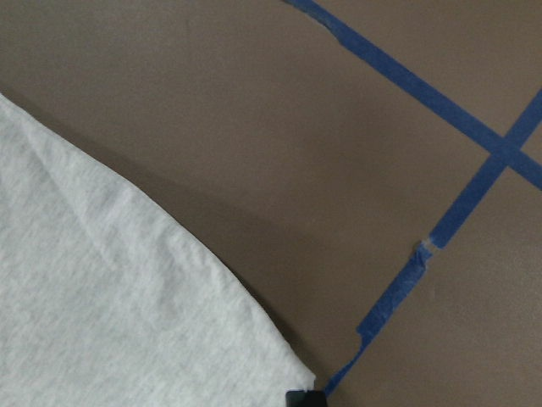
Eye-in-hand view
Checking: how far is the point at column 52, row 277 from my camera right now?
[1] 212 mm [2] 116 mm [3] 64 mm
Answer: [1]
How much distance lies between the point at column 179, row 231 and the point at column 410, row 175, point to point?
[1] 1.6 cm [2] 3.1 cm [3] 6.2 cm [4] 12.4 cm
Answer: [4]
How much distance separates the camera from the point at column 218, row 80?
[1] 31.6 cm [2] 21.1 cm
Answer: [2]
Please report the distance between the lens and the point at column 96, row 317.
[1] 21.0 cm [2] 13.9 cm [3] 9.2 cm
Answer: [1]
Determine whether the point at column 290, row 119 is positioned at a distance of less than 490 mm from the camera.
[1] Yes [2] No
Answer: [1]
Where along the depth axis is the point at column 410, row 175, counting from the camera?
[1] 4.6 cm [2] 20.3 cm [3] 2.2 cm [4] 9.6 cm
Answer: [2]
